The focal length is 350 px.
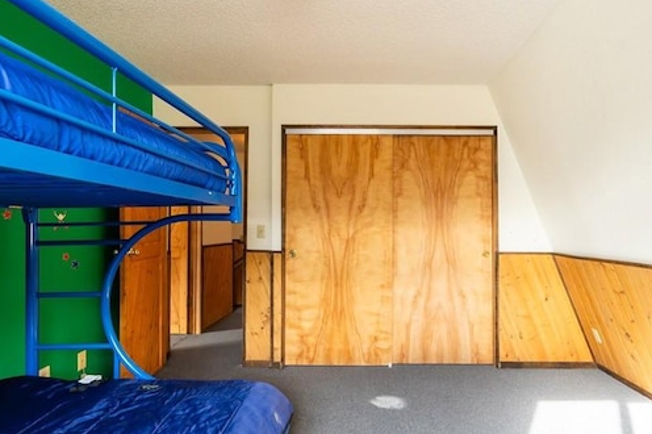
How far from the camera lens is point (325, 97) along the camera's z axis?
3.13 meters

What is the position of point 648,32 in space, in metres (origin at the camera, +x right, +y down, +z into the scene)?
(1.36, -0.77, 1.43)

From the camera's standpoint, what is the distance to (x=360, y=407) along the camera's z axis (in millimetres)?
2276

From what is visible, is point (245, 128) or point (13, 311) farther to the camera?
point (245, 128)

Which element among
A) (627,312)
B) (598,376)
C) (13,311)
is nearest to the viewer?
(13,311)

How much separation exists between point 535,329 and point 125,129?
3.29 metres

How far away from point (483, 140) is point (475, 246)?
3.11 ft

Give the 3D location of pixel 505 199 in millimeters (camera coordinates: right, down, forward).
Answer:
(1615, -155, 3040)

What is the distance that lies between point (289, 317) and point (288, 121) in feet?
5.68

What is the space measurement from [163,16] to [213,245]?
9.97 ft

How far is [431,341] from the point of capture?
9.80ft

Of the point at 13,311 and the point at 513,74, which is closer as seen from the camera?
the point at 13,311

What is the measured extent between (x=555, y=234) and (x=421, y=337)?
1445 mm

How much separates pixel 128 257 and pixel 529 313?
3.31m

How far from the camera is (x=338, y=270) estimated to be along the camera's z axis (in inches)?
121

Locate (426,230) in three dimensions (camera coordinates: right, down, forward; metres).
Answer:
(0.91, 0.13, 3.05)

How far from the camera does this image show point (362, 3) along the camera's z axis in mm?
1952

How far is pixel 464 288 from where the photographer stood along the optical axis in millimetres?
2998

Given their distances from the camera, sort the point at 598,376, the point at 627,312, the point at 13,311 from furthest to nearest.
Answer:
1. the point at 598,376
2. the point at 627,312
3. the point at 13,311

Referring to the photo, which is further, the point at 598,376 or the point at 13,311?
the point at 598,376

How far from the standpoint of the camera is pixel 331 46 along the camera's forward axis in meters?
2.45

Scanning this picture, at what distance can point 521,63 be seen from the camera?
2406 millimetres

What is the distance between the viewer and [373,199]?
3.08 m
